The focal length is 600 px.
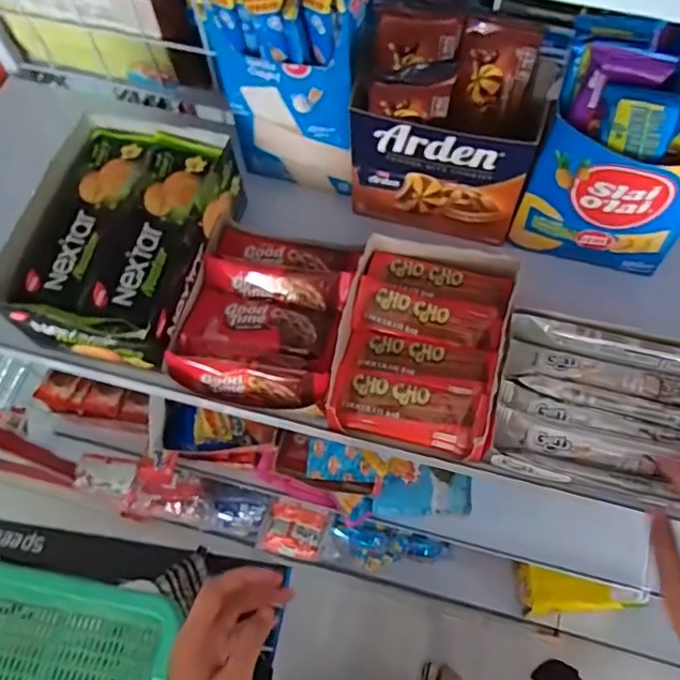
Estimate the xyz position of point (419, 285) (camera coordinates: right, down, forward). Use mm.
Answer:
(65, -44, 489)

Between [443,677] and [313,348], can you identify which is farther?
[443,677]

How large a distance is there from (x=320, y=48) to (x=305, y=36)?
0.50 inches

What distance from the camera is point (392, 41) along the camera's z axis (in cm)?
44.5

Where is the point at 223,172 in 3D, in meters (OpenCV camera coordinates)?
(-0.095, -0.137, 0.505)

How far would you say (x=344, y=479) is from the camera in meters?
0.761

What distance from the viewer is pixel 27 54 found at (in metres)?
0.650

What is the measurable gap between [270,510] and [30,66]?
2.313ft

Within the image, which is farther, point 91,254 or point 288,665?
point 288,665

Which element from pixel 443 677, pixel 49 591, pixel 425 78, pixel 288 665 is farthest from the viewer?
pixel 288 665

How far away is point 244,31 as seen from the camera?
44.8 cm

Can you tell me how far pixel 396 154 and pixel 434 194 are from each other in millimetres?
50

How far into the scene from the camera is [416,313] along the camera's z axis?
18.69 inches

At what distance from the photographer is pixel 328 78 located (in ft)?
1.497

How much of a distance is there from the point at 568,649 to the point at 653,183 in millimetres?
1040

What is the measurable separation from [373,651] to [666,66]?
1932 mm

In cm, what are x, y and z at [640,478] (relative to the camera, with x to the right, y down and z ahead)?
(21.7, 10.0, 41.9)

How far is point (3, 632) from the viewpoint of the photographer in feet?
2.404

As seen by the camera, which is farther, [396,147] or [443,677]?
[443,677]

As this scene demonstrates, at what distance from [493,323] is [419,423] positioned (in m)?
0.100

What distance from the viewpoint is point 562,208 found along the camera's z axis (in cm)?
46.9

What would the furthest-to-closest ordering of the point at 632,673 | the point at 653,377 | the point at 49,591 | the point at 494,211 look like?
1. the point at 632,673
2. the point at 49,591
3. the point at 494,211
4. the point at 653,377

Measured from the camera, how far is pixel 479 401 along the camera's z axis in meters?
0.443
